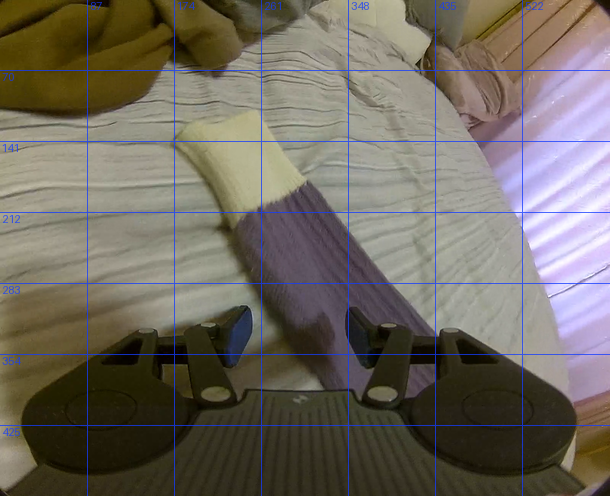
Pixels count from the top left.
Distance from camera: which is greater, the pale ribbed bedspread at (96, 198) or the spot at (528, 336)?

Between the pale ribbed bedspread at (96, 198) and the spot at (528, 336), the more distant from the lens is the spot at (528, 336).

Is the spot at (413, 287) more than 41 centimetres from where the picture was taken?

No

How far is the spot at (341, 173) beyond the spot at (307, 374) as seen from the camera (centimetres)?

Measured from the camera, the spot at (341, 173) sits behind the spot at (307, 374) by 11.1 centimetres.

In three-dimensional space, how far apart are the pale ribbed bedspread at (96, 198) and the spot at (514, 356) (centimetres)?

In the real scene, the pale ribbed bedspread at (96, 198) and the spot at (514, 356) are separated by 57.2 centimetres, point to point.

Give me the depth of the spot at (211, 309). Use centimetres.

The distance between the lens and the spot at (211, 309) is 14.4 centimetres.

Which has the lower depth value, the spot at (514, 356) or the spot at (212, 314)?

Checking the spot at (514, 356) against the spot at (212, 314), the one with less depth is the spot at (212, 314).

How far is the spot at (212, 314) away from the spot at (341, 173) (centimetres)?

The vector from the spot at (212, 314) to the spot at (341, 173) has a length of 18.5 centimetres.

